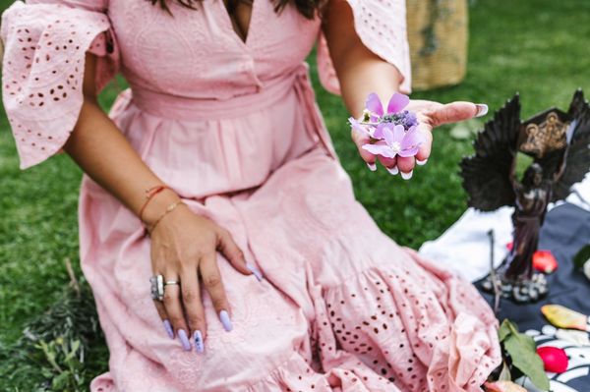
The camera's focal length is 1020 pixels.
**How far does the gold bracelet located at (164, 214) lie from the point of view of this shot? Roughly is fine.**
124 cm

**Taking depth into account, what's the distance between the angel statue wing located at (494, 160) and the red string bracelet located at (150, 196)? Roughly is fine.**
46 cm

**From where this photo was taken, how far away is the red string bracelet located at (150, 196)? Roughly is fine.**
125 cm

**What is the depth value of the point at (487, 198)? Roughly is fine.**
140 cm

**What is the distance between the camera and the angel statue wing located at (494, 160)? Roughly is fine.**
137 cm

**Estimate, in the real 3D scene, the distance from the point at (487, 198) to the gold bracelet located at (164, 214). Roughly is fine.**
45 cm

